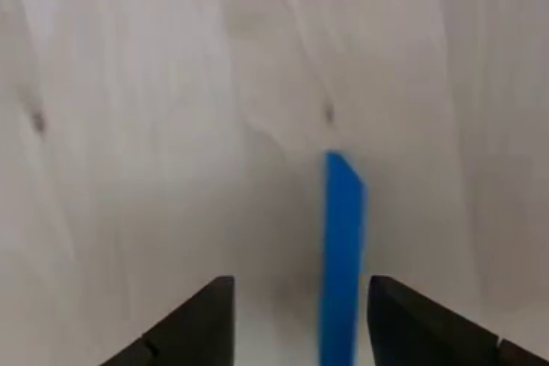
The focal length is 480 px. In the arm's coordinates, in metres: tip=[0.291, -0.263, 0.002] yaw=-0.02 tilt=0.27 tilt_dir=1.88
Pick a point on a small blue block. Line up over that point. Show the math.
Small blue block: pixel (342, 271)
Spot straight below the gripper: (288, 292)
Offset right in the picture ≈ 0.012 m
Offset up in the picture ≈ 0.005 m
Picture right, in the arm's axes = (cos(yaw), sin(yaw)) = (cos(-0.02), sin(-0.02)) = (1.000, -0.020)
Picture up, in the arm's axes = (-sin(yaw), cos(yaw)) = (0.020, 1.000)
Move = offset right × picture right + offset up × picture up = 0.012 × (1.000, -0.020) + 0.005 × (0.020, 1.000) = (0.012, 0.005) m
Goal = tip + move = (0.291, -0.263) + (0.012, 0.005) = (0.303, -0.258) m
Length of the move = √(0.012² + 0.005²) = 0.013 m
Lined up to begin with (within 0.02 m)? 0.013 < 0.02, so yes
